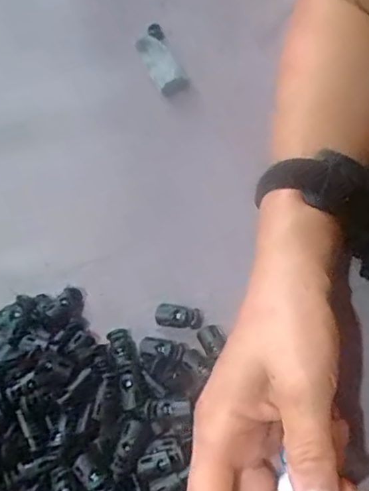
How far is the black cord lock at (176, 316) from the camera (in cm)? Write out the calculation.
Edges: (154, 314), (203, 319)
True size ≈ 3.1 cm
Size in pixels = √((203 - 154)² + (319 - 314)²) = 49 px
Focal length ≈ 520 px
Distance = focal length · true size / size in pixels = 520 · 3.1 / 49 = 32.9 cm
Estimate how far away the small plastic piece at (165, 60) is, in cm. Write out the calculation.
Edges: (149, 25), (182, 90)
True size ≈ 5.7 cm
Size in pixels = √((182 - 149)² + (90 - 25)²) = 73 px
Distance = focal length · true size / size in pixels = 520 · 5.7 / 73 = 40.6 cm
